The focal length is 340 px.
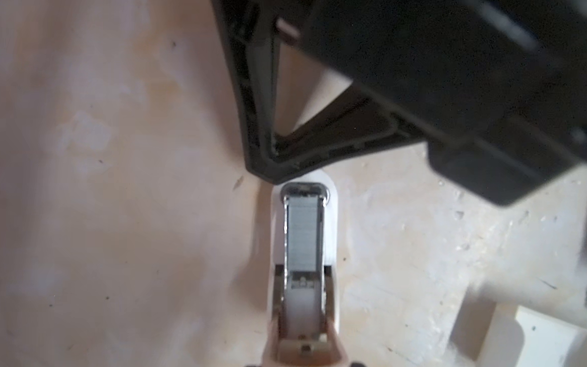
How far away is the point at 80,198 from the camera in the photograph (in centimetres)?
14.7

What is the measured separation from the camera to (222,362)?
0.505 feet

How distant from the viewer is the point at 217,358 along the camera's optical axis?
0.505ft

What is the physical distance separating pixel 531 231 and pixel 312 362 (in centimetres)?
12.2

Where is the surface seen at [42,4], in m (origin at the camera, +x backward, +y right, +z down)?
(-0.140, -0.100, -0.066)

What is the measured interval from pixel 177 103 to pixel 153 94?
0.034 feet

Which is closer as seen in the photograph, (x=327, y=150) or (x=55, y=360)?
(x=327, y=150)

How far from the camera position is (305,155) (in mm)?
114

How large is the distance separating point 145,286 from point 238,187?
0.058 m

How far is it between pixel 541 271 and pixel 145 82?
0.187 metres

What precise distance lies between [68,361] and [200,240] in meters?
0.080

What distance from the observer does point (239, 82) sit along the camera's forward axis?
8.7cm

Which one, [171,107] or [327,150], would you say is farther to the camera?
[171,107]

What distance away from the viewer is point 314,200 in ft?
0.458

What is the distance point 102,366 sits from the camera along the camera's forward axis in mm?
155

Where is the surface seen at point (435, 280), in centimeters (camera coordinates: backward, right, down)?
(-14.9, 6.3, 4.0)

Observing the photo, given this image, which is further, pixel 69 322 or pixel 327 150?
pixel 69 322

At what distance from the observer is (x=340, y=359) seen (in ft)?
0.269

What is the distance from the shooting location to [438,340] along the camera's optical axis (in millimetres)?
152

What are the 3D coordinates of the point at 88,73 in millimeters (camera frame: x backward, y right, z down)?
(-142, -83, -41)

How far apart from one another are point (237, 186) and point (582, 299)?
0.162 meters
